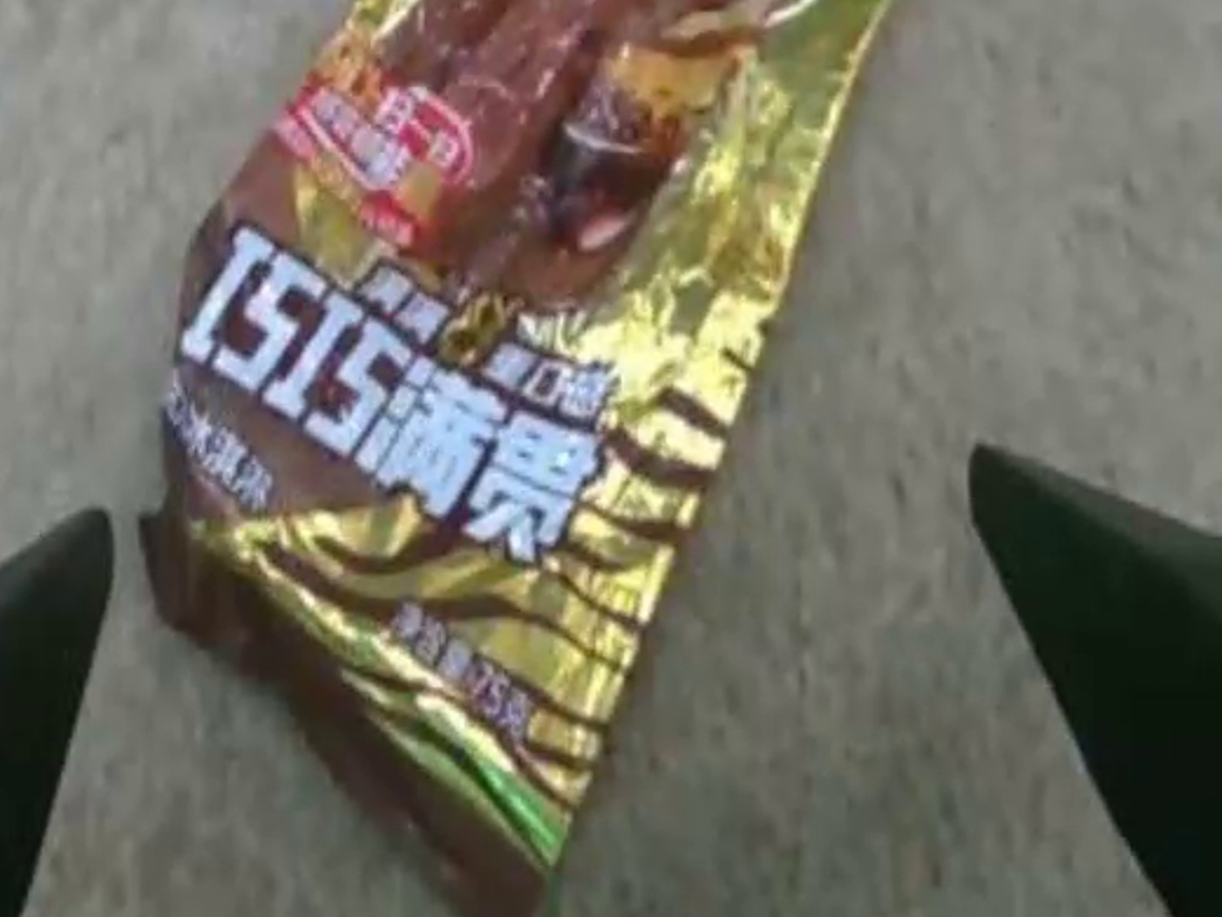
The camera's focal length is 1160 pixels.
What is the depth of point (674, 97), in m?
0.166
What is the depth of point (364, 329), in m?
0.159
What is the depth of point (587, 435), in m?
0.155
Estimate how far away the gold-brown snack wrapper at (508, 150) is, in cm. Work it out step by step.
True span ~ 7.3 cm
Edge pixels: (307, 74), (794, 259)
Span in pixels = sqrt((794 - 307)**2 + (259 - 74)**2) = 521 px
Distance = focal length * true span / span in pixels = 1160 * 7.3 / 521 = 16.3 cm
